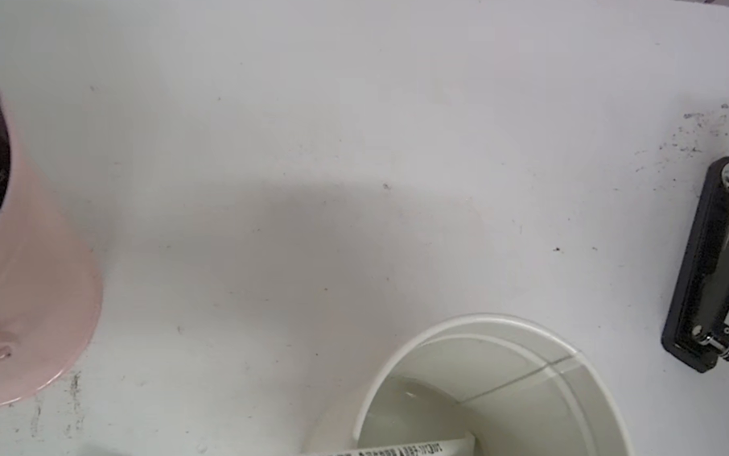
From the viewpoint of this photo, the spot at pixel (606,143) is 37.4 cm away.
In this image, the depth of the spot at pixel (118,320) is roughly 25.3 cm.
The spot at pixel (323,167) lies at roughly 31.4 cm from the camera.
